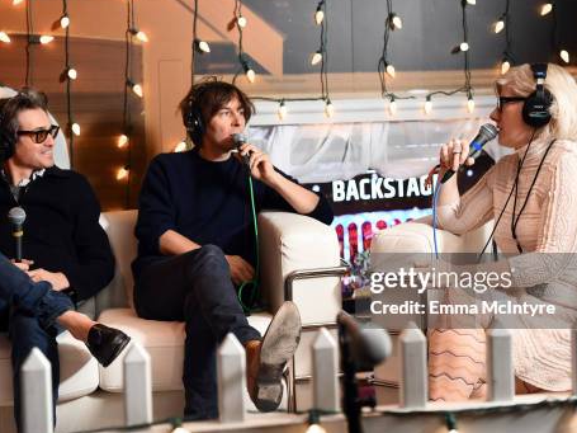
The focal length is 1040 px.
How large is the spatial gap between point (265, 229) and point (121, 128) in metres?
0.97

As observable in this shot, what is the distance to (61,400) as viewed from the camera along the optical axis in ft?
9.57

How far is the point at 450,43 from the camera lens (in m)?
4.27

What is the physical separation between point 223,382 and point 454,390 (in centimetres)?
92

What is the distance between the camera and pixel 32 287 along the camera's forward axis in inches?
113

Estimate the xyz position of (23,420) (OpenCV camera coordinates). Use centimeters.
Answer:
(-44, 34, 172)

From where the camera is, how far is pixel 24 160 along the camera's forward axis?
327 cm

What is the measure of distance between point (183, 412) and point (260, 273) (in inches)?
22.8

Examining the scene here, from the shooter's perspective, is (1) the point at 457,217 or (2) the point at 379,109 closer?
(1) the point at 457,217

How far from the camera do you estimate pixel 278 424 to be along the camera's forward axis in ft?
5.85

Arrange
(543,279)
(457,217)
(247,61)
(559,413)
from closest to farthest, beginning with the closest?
(559,413) → (543,279) → (457,217) → (247,61)

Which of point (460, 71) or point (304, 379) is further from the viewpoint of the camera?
point (460, 71)

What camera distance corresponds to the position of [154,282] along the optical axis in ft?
10.3

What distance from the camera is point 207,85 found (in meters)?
3.43

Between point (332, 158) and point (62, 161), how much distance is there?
3.53 feet

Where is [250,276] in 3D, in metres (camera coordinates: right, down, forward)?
(-0.12, 0.19, 3.32)

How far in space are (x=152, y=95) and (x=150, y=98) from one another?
0.01 m

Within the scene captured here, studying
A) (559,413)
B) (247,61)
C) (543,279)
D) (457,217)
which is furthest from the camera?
(247,61)

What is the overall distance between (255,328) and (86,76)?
1.43 metres

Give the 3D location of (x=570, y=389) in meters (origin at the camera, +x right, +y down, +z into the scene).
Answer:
(0.70, 0.43, 2.58)

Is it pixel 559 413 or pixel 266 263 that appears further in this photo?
pixel 266 263

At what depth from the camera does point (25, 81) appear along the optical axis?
386cm

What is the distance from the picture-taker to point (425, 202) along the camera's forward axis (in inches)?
168
